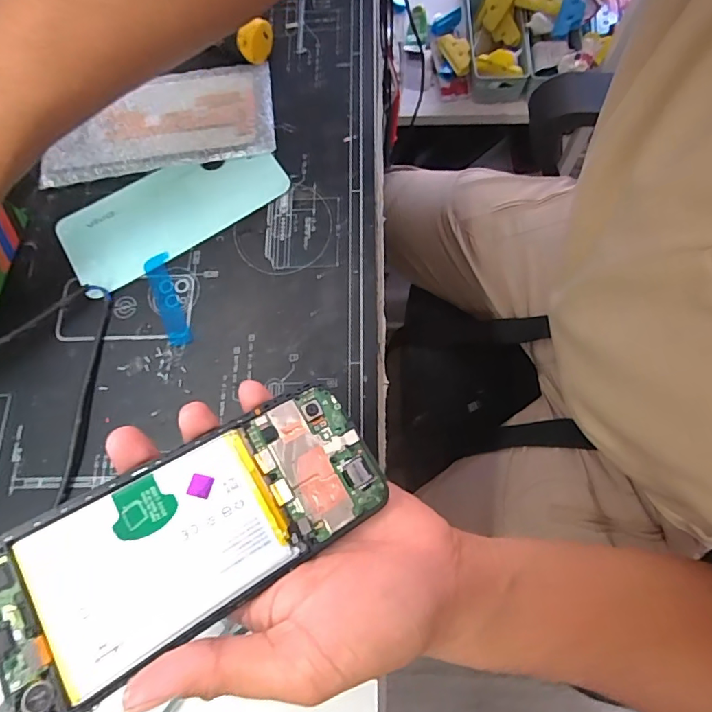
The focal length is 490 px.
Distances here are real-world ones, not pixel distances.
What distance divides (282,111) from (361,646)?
35.4 centimetres

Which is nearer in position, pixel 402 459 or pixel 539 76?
pixel 402 459

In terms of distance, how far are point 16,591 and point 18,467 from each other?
0.474 ft

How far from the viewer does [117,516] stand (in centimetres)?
21.2

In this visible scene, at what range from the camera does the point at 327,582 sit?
0.208 metres

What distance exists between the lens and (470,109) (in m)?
0.915

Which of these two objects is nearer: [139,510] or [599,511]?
[139,510]

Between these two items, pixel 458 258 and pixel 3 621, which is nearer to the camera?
pixel 3 621

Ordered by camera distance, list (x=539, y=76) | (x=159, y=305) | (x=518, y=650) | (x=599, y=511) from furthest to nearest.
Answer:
(x=539, y=76), (x=599, y=511), (x=159, y=305), (x=518, y=650)

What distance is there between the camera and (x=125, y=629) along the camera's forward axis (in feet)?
0.653

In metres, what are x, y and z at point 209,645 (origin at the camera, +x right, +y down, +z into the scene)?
(-0.056, 0.111, 0.198)

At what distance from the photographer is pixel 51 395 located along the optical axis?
1.072 feet

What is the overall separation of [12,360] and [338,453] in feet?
0.794

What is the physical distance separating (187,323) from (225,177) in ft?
0.378

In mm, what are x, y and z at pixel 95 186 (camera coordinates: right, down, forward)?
(-190, -125, 361)

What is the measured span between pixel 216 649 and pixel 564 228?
19.20 inches

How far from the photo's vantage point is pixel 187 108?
1.215ft

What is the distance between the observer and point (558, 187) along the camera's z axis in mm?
539

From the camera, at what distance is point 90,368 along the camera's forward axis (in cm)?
32.8

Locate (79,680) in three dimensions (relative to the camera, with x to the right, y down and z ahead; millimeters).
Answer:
(-101, 118, 191)

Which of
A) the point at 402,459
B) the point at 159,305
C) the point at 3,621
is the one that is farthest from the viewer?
the point at 402,459

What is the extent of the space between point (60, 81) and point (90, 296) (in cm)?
14.3

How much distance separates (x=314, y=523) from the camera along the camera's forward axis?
0.227 metres
